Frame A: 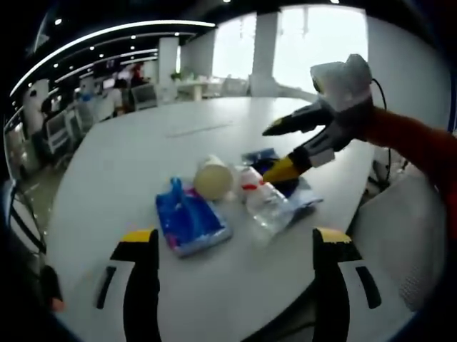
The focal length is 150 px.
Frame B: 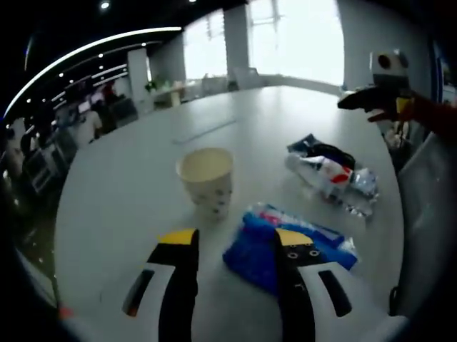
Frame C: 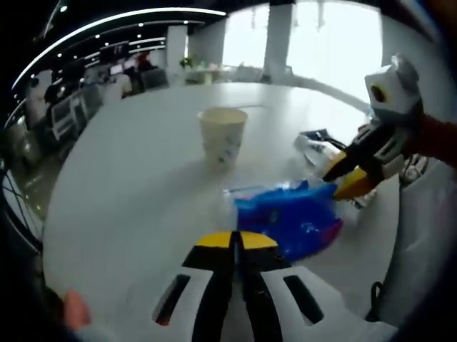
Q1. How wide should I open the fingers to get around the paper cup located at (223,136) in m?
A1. approx. 0.055 metres

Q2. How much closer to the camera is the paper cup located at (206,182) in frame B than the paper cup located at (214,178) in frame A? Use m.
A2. 0.111 metres

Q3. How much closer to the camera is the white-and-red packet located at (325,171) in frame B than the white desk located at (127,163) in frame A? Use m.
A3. 0.164 metres

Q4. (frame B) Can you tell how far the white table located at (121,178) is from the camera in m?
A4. approx. 0.292 metres

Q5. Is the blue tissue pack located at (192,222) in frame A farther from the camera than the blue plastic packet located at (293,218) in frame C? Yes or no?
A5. yes

